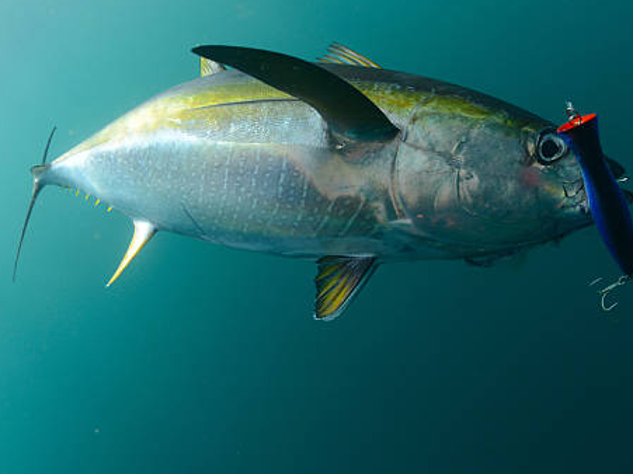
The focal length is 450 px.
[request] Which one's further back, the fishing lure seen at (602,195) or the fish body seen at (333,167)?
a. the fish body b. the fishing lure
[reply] a
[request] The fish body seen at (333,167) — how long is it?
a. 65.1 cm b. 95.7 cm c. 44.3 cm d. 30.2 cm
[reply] a
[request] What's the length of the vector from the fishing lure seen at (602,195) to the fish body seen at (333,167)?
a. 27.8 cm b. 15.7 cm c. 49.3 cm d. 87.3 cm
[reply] a
